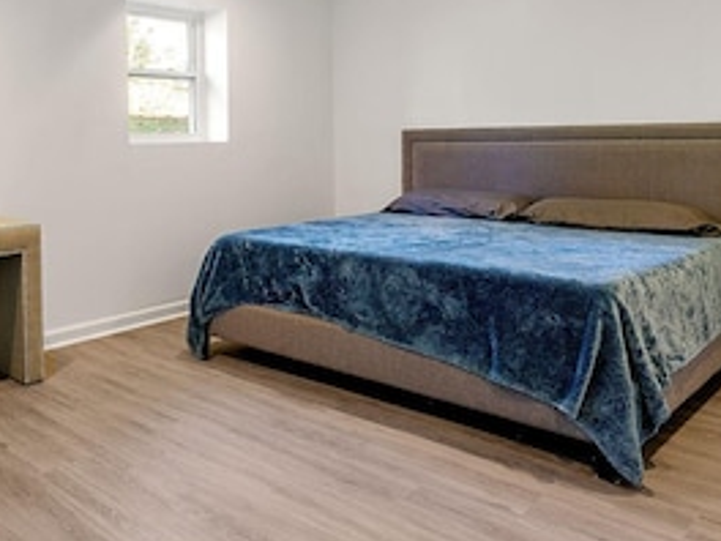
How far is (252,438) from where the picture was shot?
305 centimetres

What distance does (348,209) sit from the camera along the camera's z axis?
19.9 feet

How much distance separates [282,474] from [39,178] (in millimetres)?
2148

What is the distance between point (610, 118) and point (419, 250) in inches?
78.1

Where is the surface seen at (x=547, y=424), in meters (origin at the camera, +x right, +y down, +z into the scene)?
(0.63, 0.54, 3.09)

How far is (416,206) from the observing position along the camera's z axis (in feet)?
16.9

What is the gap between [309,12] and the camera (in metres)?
5.58

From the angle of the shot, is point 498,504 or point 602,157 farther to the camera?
point 602,157

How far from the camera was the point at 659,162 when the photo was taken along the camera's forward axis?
4.79 m

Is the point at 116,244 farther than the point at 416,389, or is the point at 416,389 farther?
the point at 116,244

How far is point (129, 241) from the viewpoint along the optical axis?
4366mm

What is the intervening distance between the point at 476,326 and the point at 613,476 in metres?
0.65

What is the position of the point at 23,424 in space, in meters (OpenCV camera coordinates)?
(-1.43, 0.67, 2.95)

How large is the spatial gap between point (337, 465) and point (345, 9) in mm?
4034

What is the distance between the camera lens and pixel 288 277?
3736 mm

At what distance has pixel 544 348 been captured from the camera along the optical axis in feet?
10.0

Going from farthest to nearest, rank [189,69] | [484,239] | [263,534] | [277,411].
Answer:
[189,69]
[484,239]
[277,411]
[263,534]

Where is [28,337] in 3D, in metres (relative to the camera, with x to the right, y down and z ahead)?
(-1.62, 0.35, 3.35)

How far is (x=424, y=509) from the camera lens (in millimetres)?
2635

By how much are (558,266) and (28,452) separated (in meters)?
2.28

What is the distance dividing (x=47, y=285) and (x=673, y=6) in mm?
3968

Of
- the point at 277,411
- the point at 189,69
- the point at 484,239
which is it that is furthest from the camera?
the point at 189,69

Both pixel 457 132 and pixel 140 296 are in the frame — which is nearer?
pixel 140 296
